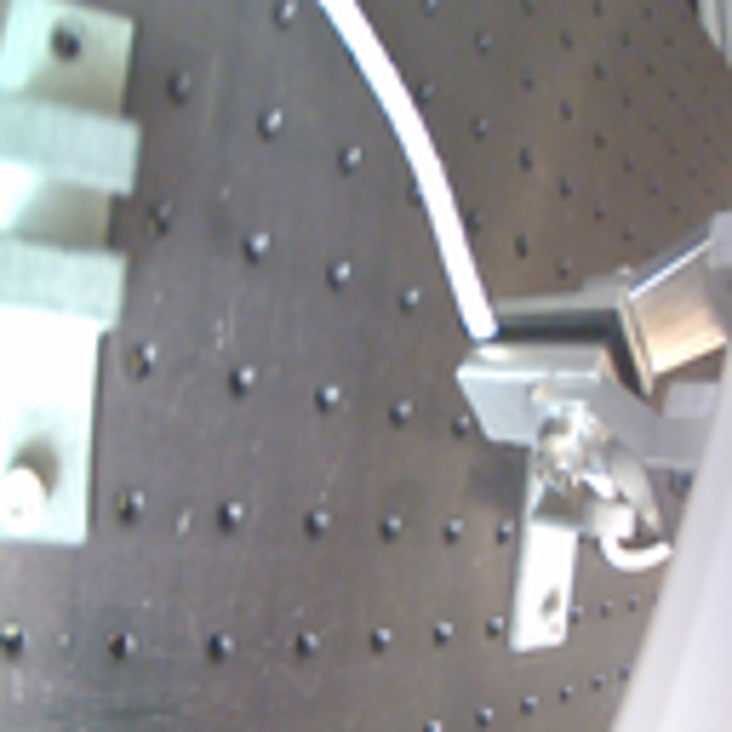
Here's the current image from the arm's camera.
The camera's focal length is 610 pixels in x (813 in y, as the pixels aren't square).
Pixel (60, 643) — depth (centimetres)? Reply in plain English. The z-distance from the camera to pixel (60, 643) is 11.8 centimetres.
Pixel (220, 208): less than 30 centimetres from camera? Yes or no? yes
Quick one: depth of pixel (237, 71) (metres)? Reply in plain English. The distance from the camera to pixel (237, 71) is 0.144 metres.
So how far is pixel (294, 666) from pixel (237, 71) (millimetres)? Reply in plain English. The actual distance between pixel (294, 666) and pixel (237, 71) is close to 115 millimetres.
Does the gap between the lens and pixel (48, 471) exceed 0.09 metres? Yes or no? yes
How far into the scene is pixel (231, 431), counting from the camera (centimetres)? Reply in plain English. The distance from the camera to pixel (231, 431) is 14.3 centimetres.
